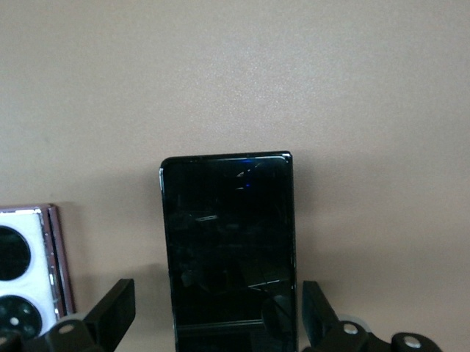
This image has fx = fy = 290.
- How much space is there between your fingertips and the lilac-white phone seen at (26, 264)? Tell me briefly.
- 10.8 cm, roughly.
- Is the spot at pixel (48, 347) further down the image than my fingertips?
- Yes.
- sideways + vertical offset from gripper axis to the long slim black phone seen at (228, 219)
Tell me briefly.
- About 0.6 cm to the right and 4.2 cm up.
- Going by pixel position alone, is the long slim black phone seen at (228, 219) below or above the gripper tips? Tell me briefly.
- The long slim black phone seen at (228, 219) appears above the gripper tips in the frame.
